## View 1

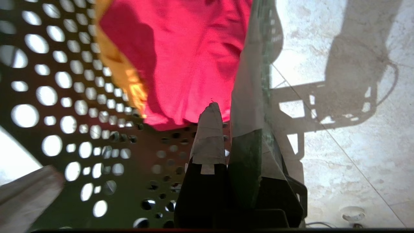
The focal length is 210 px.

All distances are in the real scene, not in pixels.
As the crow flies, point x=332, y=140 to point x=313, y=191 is 10 in.
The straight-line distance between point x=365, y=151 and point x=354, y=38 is 14 in.
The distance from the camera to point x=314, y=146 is 26 in.
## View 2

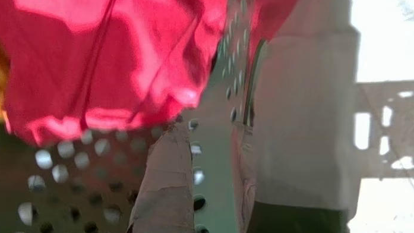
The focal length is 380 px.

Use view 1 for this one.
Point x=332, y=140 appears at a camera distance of 25 in.
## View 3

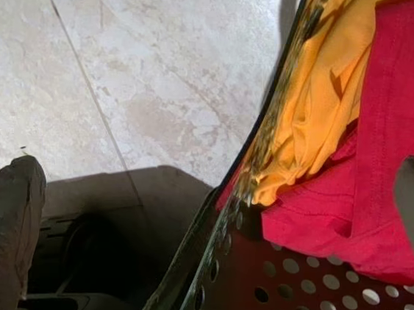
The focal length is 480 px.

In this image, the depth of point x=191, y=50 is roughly 19 in.
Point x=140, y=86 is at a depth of 20 in.
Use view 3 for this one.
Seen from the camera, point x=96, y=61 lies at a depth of 20 in.
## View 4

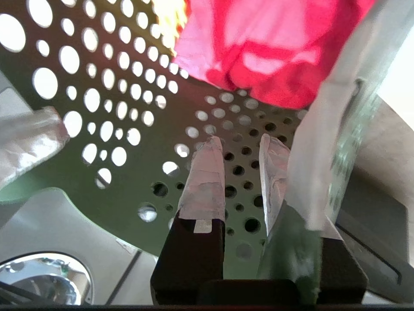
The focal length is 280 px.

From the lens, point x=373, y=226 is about 15 in away.
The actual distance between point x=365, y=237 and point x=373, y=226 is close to 2 in.
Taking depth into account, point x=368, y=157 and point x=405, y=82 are 6 in apart.
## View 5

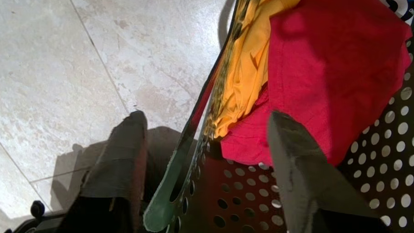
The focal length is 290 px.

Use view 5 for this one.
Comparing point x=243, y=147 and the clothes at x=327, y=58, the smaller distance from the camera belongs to the clothes at x=327, y=58.
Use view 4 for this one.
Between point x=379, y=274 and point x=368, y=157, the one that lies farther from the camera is point x=368, y=157.
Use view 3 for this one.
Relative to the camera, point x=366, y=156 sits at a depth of 13 in.
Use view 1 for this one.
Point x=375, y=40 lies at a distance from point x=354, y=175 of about 17 in.
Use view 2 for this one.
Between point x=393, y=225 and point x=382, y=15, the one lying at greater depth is point x=393, y=225.
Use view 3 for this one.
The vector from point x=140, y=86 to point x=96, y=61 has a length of 2 in.
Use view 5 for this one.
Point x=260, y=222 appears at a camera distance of 15 in.
